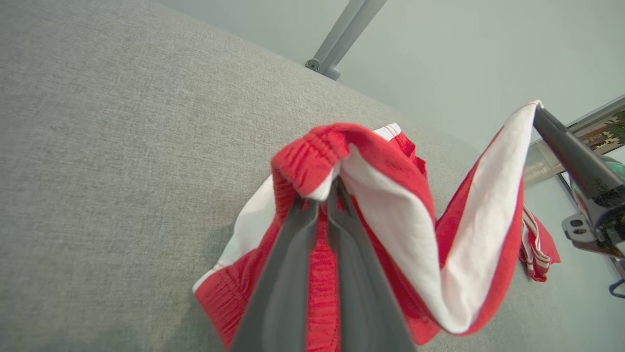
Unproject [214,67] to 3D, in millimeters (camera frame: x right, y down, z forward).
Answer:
(-93, -95, 224)

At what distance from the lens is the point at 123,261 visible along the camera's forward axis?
0.389ft

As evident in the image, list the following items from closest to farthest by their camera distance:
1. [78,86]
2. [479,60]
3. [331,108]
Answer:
[78,86]
[331,108]
[479,60]

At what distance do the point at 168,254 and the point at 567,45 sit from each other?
3.323 feet

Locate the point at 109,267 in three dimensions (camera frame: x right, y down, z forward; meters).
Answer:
(-0.102, 0.050, 0.115)

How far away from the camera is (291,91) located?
27.0 centimetres

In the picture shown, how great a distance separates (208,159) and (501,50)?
0.82 meters

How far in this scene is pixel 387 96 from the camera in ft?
2.46

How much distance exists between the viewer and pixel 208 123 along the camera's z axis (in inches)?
7.33

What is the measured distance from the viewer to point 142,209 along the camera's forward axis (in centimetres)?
13.4

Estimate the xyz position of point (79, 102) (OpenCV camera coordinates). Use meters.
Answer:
(-0.147, -0.041, 0.144)

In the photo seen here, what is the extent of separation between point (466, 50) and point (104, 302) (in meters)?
0.83

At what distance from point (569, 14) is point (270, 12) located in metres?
0.74

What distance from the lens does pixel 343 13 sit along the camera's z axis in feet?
1.75

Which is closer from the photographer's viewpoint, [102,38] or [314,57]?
[102,38]

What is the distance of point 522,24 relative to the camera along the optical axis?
0.58 metres

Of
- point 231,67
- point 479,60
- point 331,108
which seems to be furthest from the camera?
point 479,60

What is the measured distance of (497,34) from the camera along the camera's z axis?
0.60 meters

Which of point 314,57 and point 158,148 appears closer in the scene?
point 158,148

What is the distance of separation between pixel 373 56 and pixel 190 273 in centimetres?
65.9

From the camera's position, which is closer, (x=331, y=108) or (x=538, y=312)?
(x=331, y=108)

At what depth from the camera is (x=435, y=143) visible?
0.43m

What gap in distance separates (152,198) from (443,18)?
697 mm
